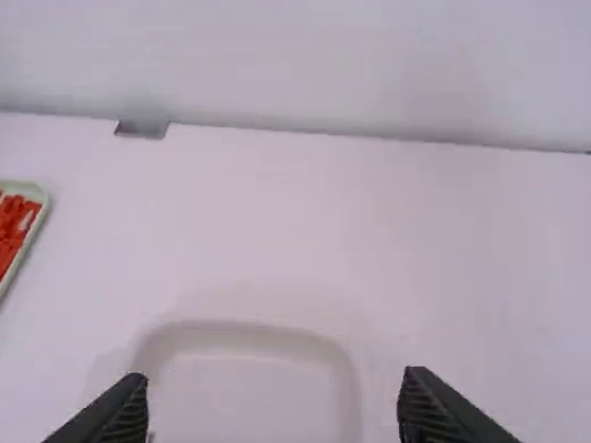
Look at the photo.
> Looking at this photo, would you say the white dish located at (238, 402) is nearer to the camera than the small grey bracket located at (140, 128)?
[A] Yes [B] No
[A] Yes
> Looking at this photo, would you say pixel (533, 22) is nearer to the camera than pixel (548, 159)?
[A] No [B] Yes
[B] Yes
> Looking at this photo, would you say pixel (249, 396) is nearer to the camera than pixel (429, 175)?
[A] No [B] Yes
[B] Yes
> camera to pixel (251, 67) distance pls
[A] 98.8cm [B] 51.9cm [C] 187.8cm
[B] 51.9cm
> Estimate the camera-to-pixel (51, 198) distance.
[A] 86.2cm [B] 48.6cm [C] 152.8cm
[B] 48.6cm
